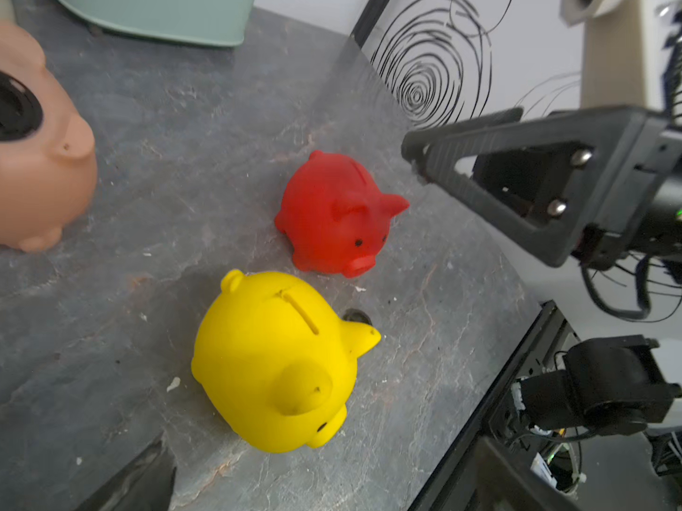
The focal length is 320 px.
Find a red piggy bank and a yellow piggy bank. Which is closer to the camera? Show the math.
Red piggy bank: at (335, 214), depth ~ 27.9 cm
Yellow piggy bank: at (276, 353), depth ~ 18.3 cm
Depths: 18.3 < 27.9
Closer: yellow piggy bank
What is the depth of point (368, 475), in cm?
28.0
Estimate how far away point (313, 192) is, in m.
0.29
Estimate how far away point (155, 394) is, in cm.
22.6
